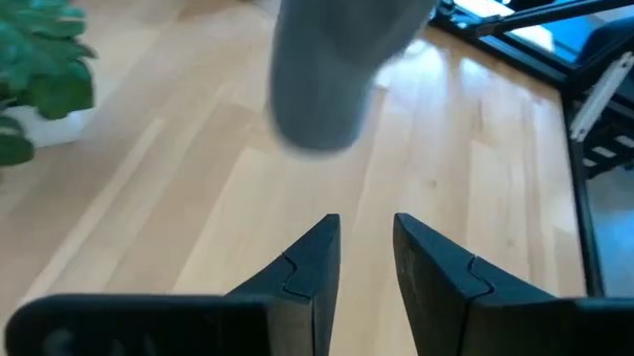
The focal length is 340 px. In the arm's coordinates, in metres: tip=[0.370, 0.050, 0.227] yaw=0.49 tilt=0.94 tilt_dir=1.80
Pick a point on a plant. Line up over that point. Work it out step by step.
Plant: pixel (45, 73)
Where the gripper would land: (262, 322)
Error right in the picture ≈ -0.173 m
Error up in the picture ≈ 0.128 m
Picture right, in the arm's axes = (cos(yaw), sin(yaw)) = (cos(0.49), sin(0.49)) = (0.882, 0.471)
Picture up, in the arm's axes = (-sin(yaw), cos(yaw)) = (-0.471, 0.882)
Move = error right × picture right + error up × picture up = -0.173 × (0.882, 0.471) + 0.128 × (-0.471, 0.882) = (-0.213, 0.031) m
Goal = tip + move = (0.370, 0.050) + (-0.213, 0.031) = (0.157, 0.081) m
Distance to move = √((-0.213)² + 0.031²) = 0.215 m
Lined up before moving (within 0.02 m)? 0.215 ≥ 0.02, so no
